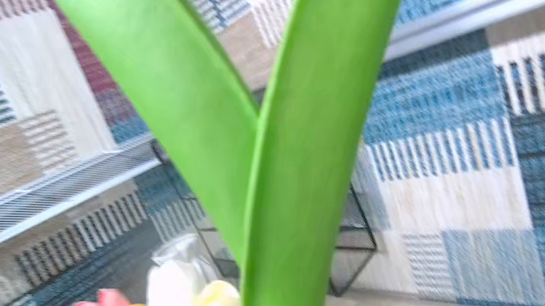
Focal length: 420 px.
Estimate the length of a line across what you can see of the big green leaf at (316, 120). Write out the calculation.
Physical size: about 1.7 cm
Edge pixels: (263, 107), (360, 132)
Apparent size = sqrt((360 - 263)^2 + (132 - 107)^2) = 100 px
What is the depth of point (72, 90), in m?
0.80
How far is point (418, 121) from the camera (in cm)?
59.4
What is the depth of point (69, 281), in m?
0.78
